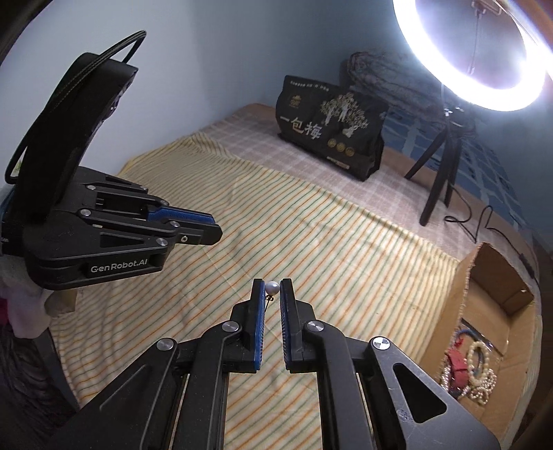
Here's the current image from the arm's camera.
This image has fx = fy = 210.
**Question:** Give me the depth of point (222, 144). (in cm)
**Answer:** ~43.1 cm

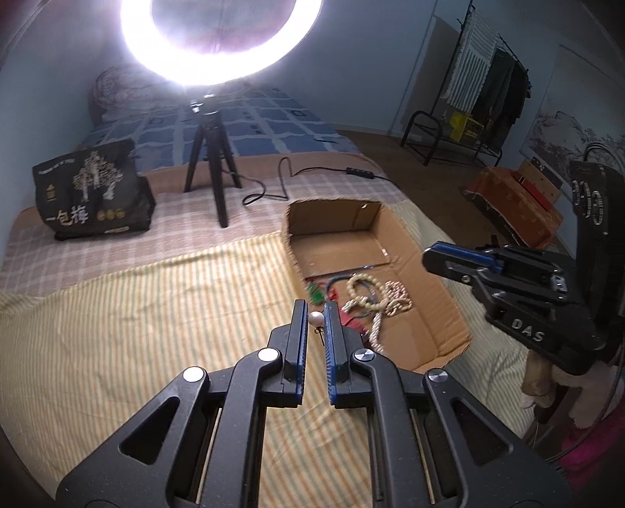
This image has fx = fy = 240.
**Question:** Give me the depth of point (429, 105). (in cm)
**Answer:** ~184.5 cm

